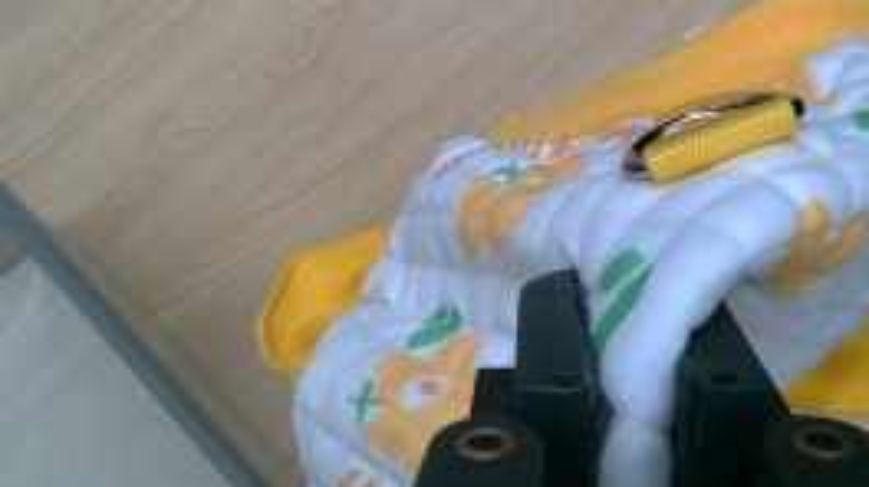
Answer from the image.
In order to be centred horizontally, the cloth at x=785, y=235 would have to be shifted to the left.
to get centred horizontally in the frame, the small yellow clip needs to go left.
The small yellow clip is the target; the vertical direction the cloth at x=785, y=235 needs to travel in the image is up.
